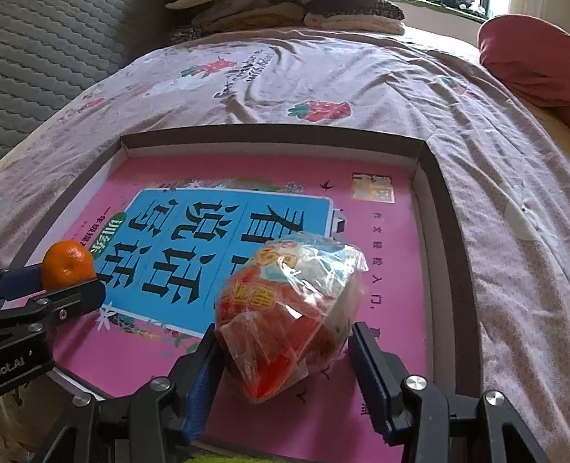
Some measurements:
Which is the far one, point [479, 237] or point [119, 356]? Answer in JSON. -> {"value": "point [479, 237]"}
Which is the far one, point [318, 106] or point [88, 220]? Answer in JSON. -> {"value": "point [318, 106]"}
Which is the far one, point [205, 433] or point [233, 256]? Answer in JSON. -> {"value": "point [233, 256]"}
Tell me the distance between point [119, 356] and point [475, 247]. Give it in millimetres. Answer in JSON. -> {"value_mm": 234}
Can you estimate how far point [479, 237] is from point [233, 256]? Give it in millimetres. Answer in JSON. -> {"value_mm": 170}
